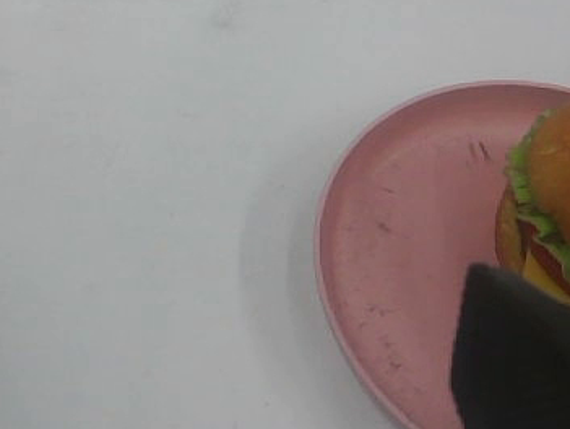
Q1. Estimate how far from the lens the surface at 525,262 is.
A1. Measured from the camera, the surface at 525,262 is 0.359m away.

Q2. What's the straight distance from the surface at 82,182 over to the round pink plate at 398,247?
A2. The round pink plate at 398,247 lies at a distance from the surface at 82,182 of about 0.166m.

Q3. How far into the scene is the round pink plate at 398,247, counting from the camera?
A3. Looking through the camera, the round pink plate at 398,247 is about 0.402m away.

